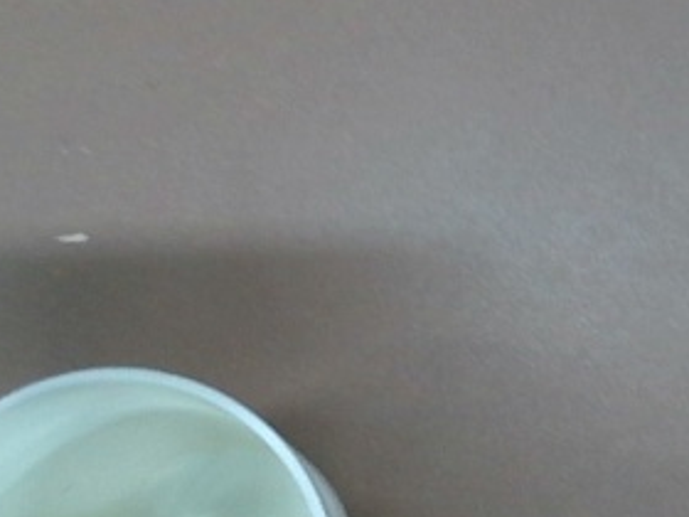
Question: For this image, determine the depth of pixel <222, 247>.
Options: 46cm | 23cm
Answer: 23cm

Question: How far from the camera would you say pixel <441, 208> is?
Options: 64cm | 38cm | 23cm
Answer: 23cm

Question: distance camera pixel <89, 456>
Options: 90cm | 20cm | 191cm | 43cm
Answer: 20cm

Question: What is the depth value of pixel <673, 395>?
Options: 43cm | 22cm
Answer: 22cm

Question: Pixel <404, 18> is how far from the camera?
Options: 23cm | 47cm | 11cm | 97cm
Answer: 23cm

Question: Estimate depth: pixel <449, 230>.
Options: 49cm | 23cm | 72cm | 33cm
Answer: 23cm

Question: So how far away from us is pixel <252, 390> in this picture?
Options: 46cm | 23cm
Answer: 23cm

